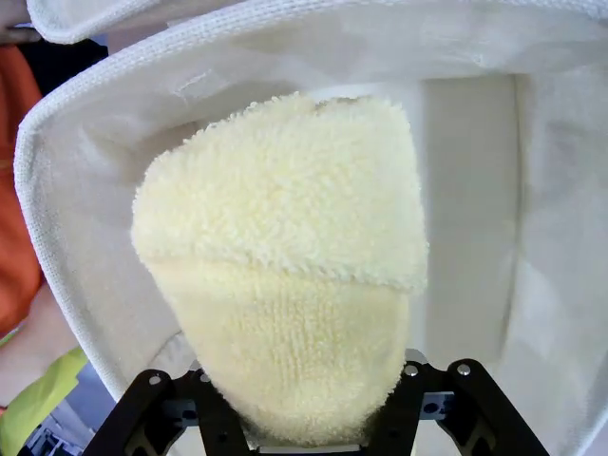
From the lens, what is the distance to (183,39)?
67mm

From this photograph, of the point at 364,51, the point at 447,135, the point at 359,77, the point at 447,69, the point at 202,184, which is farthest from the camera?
the point at 447,135

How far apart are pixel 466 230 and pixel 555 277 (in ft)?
0.211

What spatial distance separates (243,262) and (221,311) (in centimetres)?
1.6

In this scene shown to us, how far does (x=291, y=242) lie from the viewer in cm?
6.9

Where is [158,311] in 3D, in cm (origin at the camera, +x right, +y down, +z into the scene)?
(-7.4, 4.0, 16.2)

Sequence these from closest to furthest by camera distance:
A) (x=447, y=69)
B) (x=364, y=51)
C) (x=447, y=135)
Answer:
(x=364, y=51), (x=447, y=69), (x=447, y=135)

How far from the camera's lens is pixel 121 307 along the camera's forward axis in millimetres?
139

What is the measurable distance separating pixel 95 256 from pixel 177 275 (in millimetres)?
77

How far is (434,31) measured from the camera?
83 millimetres

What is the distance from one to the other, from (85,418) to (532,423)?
8.879 feet

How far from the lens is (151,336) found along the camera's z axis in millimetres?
156

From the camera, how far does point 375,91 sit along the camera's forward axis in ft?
0.574

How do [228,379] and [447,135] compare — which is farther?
[447,135]

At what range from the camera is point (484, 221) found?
19.4cm

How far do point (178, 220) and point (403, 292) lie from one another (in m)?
0.054

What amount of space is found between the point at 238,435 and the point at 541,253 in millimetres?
184

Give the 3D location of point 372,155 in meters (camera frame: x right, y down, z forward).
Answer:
(0.015, -0.017, 0.072)

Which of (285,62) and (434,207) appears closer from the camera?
(285,62)

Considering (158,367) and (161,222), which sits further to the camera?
(158,367)

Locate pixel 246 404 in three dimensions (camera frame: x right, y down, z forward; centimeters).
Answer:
(-1.6, 4.8, 8.7)

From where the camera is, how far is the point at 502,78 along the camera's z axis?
15.8 centimetres

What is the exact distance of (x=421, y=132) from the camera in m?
0.181
